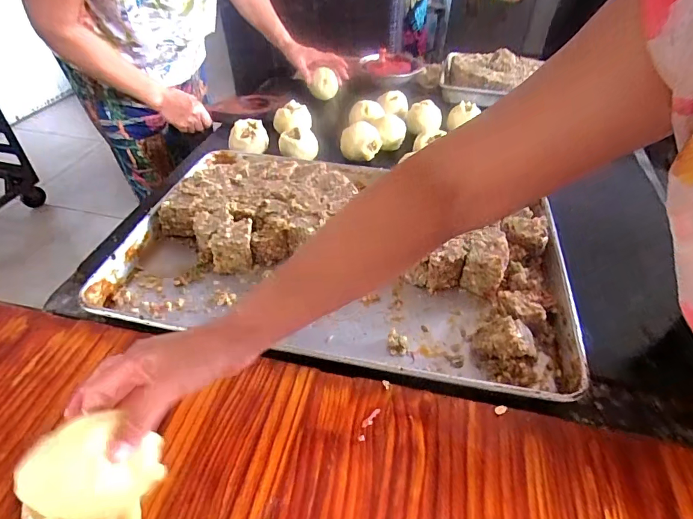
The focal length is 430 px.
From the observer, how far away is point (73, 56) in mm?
839

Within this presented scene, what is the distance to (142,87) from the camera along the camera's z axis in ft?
2.919

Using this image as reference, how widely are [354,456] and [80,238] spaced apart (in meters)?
1.940

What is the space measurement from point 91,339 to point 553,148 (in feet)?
1.625

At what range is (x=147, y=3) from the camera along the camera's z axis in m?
0.815

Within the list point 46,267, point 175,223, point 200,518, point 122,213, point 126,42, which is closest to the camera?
point 200,518

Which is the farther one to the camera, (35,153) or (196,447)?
(35,153)

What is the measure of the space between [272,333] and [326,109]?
0.858 m

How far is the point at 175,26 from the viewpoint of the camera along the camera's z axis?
886mm

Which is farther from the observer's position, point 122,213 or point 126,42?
point 122,213

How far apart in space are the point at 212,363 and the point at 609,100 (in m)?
0.336

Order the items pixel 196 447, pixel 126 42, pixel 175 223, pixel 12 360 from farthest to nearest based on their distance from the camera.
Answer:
pixel 126 42 > pixel 175 223 > pixel 12 360 > pixel 196 447

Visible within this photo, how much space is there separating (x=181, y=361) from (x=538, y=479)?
12.96 inches

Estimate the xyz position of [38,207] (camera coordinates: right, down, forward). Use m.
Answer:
(-1.374, -0.232, 1.898)

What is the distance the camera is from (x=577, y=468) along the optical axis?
39.0cm

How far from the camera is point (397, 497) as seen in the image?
36.8 cm

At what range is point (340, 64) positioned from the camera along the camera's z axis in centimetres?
114.2

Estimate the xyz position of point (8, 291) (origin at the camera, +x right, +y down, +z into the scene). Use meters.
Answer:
(-1.293, 0.121, 1.630)

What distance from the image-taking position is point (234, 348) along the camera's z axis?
0.341m

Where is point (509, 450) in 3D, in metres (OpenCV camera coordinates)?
(0.154, 0.180, 0.402)

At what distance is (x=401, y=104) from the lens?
0.991 metres

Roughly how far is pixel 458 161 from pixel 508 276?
322 mm

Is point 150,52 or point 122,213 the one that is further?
point 122,213
